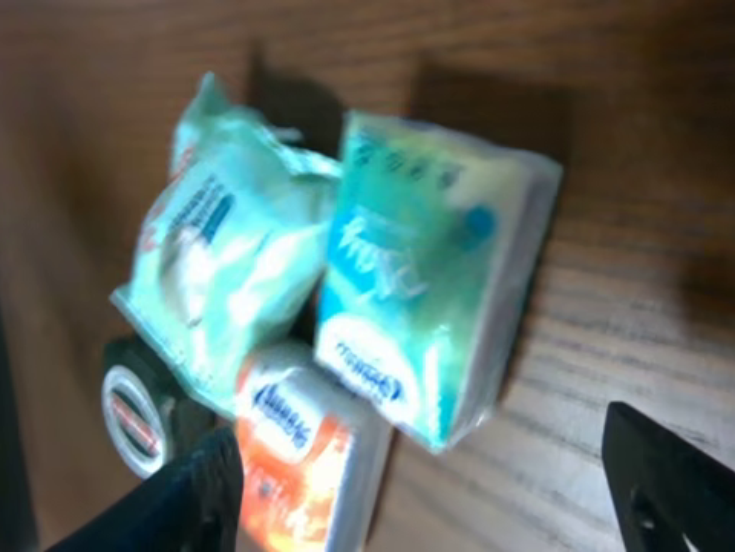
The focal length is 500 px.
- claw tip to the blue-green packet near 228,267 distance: 9.2 cm
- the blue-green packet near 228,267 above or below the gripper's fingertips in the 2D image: above
